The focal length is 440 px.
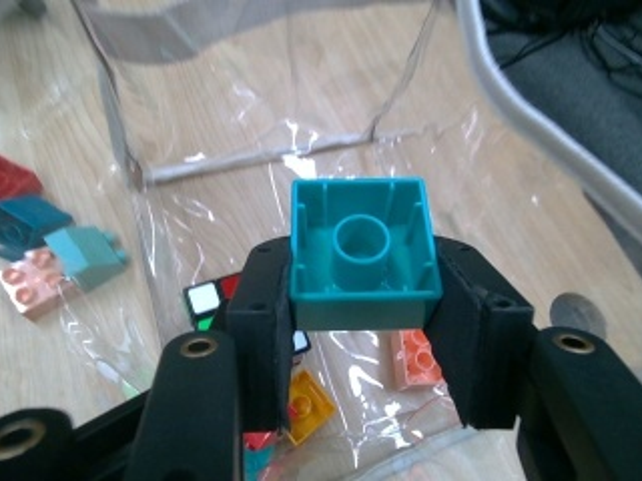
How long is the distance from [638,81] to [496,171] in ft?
5.135

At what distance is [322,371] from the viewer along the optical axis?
0.952ft

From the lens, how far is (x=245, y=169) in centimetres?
34.2

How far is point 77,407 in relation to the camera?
255 millimetres

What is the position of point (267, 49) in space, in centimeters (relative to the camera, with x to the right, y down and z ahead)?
(-4.9, -17.6, 40.0)

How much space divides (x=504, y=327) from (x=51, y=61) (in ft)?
1.332

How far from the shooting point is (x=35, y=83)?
340mm

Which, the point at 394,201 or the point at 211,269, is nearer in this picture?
the point at 394,201

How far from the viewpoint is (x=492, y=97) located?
0.469ft

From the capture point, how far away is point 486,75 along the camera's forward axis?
0.143 metres

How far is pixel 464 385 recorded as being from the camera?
7.4 cm

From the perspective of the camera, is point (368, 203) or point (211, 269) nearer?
point (368, 203)

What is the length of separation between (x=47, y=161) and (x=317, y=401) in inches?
10.06

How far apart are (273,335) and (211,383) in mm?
14

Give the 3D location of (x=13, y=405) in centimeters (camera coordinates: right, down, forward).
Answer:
(-17.7, 9.5, 25.0)

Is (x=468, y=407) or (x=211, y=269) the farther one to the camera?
(x=211, y=269)

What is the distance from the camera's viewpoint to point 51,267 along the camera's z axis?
271 mm
